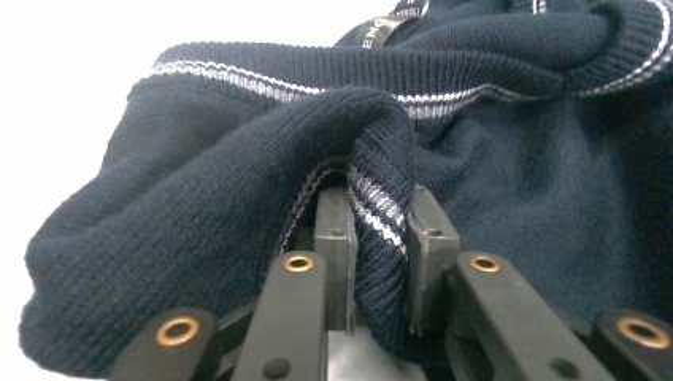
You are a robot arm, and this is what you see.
Operator: What is the depth value of point (410, 292)? Give it in m. Round it. Format: JSON
Robot: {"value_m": 0.08}
Operator: What is the depth separation between point (623, 334) and point (484, 135), the farther of the two? Give it in m. Round it. Format: JSON
Robot: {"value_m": 0.07}
Operator: At what distance from the camera does point (335, 81) appear? Give it in m. Round it. Format: JSON
Robot: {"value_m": 0.10}
Operator: depth from camera for point (405, 338)
Give it in m. Round it. Format: JSON
Robot: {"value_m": 0.08}
Operator: How far would I have to move to get from point (405, 338) to point (484, 135) in a straight line? Give it in m. Round it. Format: JSON
Robot: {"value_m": 0.08}
